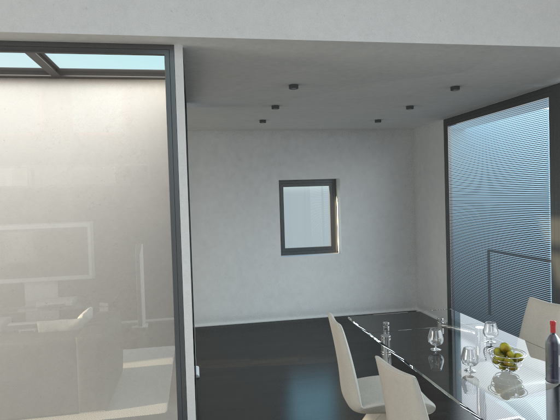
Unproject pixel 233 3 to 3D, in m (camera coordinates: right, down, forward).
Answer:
(-0.27, -1.21, 2.84)

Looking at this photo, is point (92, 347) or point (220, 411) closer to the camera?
point (92, 347)

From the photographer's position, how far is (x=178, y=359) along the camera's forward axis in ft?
9.78

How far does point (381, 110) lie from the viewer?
5461mm

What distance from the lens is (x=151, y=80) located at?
292 cm

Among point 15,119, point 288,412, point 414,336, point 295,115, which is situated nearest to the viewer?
point 15,119

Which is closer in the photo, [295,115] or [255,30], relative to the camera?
[255,30]

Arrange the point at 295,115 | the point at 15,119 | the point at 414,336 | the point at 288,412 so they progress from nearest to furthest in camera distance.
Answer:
the point at 15,119
the point at 414,336
the point at 288,412
the point at 295,115

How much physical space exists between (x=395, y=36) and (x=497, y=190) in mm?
2894

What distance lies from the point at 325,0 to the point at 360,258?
4.70 meters

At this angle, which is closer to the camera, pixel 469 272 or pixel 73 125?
pixel 73 125

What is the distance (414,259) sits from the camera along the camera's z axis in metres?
7.26

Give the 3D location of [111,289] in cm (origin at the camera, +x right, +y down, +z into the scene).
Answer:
(-101, 47, 291)

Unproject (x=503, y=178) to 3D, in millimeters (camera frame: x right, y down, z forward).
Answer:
(2380, -335, 5167)

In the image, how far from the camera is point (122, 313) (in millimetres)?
2922

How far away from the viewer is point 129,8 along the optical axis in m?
2.74

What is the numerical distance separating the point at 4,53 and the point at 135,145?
0.88m

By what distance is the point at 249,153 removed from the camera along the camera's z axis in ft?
22.3

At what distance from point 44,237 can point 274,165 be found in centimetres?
430

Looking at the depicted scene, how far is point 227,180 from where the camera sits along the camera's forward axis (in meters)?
6.74

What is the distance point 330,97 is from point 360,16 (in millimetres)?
1694

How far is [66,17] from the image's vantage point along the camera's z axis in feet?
8.81

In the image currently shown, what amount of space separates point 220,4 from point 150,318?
1917mm
